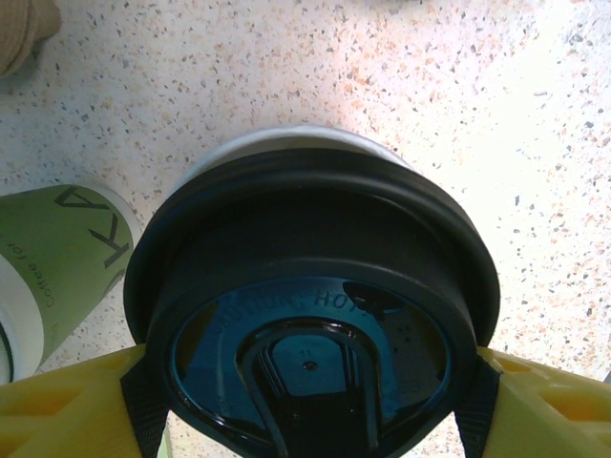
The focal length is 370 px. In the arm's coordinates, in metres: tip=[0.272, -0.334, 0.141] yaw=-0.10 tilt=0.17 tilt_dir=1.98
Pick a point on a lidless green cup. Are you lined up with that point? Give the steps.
Lidless green cup: at (57, 259)
Going straight down, the gripper lands at: (310, 364)
Error right in the image ≈ -0.112 m
Error up in the image ≈ 0.001 m
Image right, in the arm's axes = (cos(yaw), sin(yaw)) = (cos(-0.10), sin(-0.10)) = (0.995, -0.100)
Image up, in the arm's axes = (-sin(yaw), cos(yaw)) = (0.100, 0.995)
Move = error right × image right + error up × image up = -0.112 × (0.995, -0.100) + 0.001 × (0.100, 0.995) = (-0.111, 0.012) m
Goal = tip + move = (0.272, -0.334) + (-0.111, 0.012) = (0.161, -0.322) m
Distance to move = √((-0.111)² + 0.012²) = 0.112 m
Lined up (within 0.02 m)? 0.112 ≥ 0.02, so no
